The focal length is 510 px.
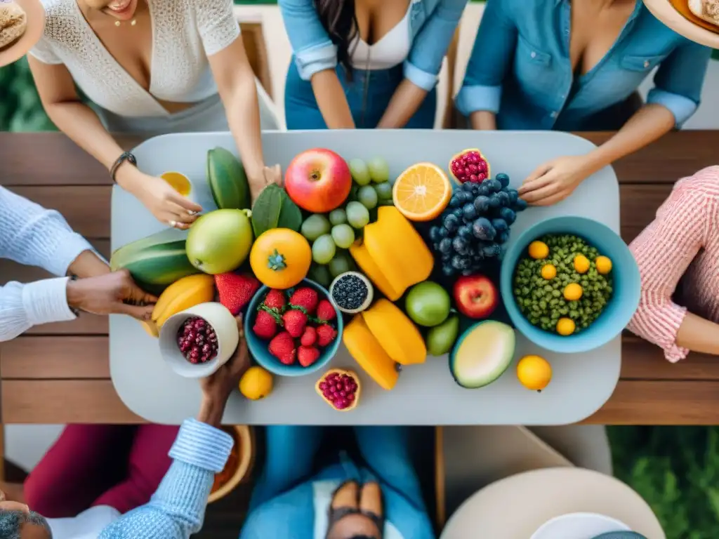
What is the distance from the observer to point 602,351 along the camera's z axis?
1.02 metres

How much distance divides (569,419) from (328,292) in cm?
55

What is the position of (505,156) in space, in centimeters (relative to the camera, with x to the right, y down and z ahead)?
(29, -23, 103)

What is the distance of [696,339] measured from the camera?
1.02 m

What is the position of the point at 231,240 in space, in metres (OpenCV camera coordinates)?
(-0.22, -0.05, 0.86)

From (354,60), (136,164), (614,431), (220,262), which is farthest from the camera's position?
(614,431)

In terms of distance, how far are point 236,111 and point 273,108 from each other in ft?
2.76

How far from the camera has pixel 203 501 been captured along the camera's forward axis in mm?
958

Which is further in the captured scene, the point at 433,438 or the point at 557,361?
the point at 433,438

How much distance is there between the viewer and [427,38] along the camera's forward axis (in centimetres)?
117

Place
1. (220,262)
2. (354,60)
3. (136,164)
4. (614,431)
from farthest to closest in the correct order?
(614,431), (354,60), (136,164), (220,262)

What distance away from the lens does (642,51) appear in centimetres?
105

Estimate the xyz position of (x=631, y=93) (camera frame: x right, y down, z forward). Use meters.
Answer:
(0.68, -0.44, 1.28)

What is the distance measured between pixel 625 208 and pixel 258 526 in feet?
3.60

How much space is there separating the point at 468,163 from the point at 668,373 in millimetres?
674

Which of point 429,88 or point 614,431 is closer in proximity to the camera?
point 429,88

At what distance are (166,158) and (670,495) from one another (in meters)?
1.67

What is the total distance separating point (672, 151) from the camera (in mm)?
1194

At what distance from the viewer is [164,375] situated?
104 centimetres

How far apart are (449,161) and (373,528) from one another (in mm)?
763

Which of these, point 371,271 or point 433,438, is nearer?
point 371,271

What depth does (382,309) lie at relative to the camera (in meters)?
0.90

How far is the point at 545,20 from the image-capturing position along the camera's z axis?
41.6 inches
